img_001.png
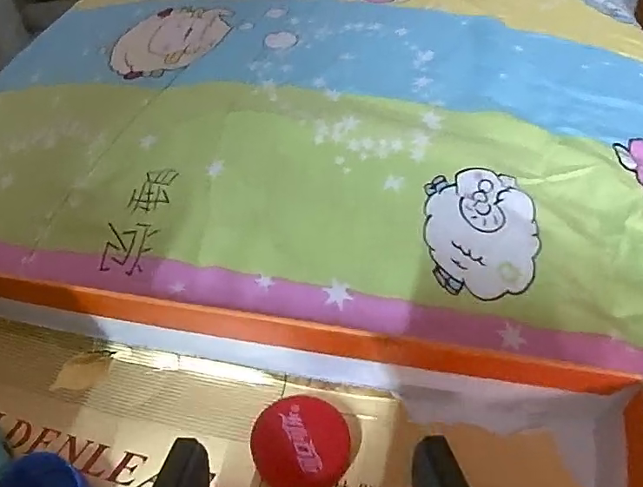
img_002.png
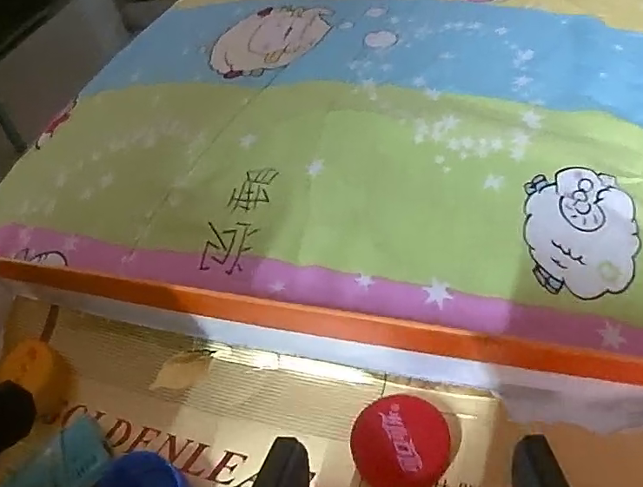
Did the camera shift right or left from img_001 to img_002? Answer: left
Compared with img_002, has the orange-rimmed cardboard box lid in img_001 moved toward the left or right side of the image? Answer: left
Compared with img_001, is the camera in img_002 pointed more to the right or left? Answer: left
